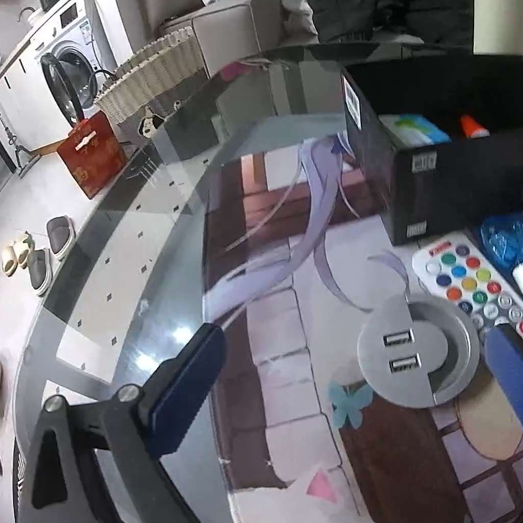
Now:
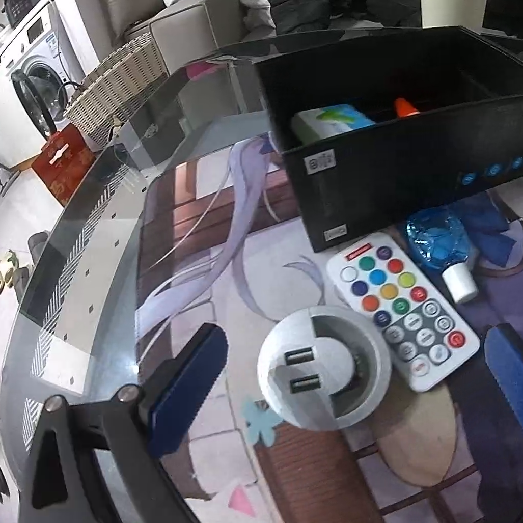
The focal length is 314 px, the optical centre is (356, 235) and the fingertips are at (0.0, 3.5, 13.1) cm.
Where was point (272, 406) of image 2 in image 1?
[370, 386]
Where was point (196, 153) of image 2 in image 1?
[247, 150]
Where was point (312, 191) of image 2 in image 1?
[412, 189]
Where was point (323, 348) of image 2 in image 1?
[419, 331]
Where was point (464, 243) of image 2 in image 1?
out of view
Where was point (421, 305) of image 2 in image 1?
[496, 297]
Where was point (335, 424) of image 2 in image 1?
[432, 401]
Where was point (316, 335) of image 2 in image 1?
[413, 319]
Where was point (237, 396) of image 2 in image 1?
[322, 381]
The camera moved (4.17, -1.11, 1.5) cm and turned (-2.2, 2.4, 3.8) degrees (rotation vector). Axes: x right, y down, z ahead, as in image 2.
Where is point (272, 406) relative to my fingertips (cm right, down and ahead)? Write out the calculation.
In image 1: (370, 386)
Lens distortion: too large to triangulate
Depth: about 11.6 cm
Right of the camera: about -3.6 cm
Down from the camera: about 7.3 cm
Offset = (right, down, depth) - fingertips = (-3.6, 7.3, 11.6) - (0.0, 3.5, 13.1) = (-3.6, 3.8, -1.5) cm
Between the fingers? no
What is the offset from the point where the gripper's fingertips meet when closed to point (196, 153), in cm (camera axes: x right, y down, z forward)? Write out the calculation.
In image 1: (247, 150)
Lens distortion: too large to triangulate
Depth: about 26.1 cm
Right of the camera: about -15.1 cm
Down from the camera: about -7.8 cm
Offset = (right, down, depth) - fingertips = (-15.1, -7.8, 26.1) - (0.0, 3.5, 13.1) = (-15.1, -11.3, 13.0) cm
Between the fingers? no
